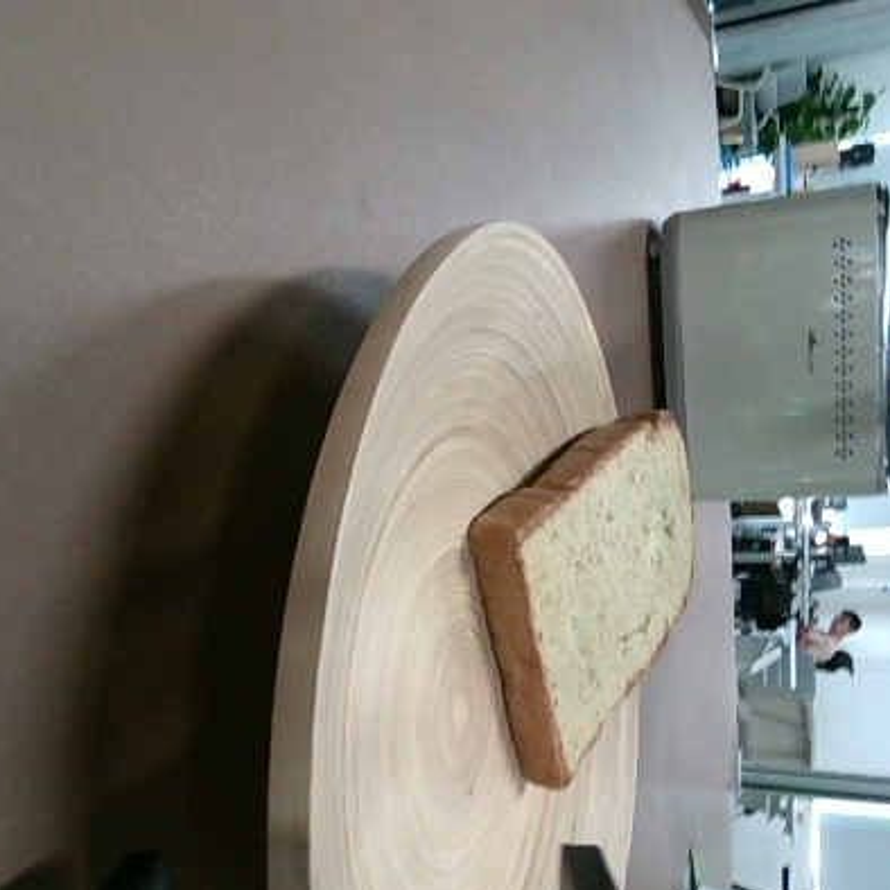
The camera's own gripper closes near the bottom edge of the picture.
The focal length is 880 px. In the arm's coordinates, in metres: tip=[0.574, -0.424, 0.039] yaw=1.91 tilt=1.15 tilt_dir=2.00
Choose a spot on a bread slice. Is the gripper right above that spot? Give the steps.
Bread slice: pixel (583, 552)
Where the gripper would land: (185, 853)
Offset right in the picture ≈ 0.174 m
Offset up in the picture ≈ 0.060 m
Picture right, in the arm's axes = (cos(yaw), sin(yaw)) = (cos(1.91), sin(1.91)) = (-0.333, 0.943)
Picture up, in the arm's axes = (-sin(yaw), cos(yaw)) = (-0.943, -0.333)
Move = offset right × picture right + offset up × picture up = 0.174 × (-0.333, 0.943) + 0.060 × (-0.943, -0.333) = (-0.115, 0.144) m
Goal = tip + move = (0.574, -0.424) + (-0.115, 0.144) = (0.459, -0.280) m
Length of the move = √((-0.115)² + 0.144²) = 0.184 m
Lined up (within 0.02 m)? 0.184 ≥ 0.02, so no
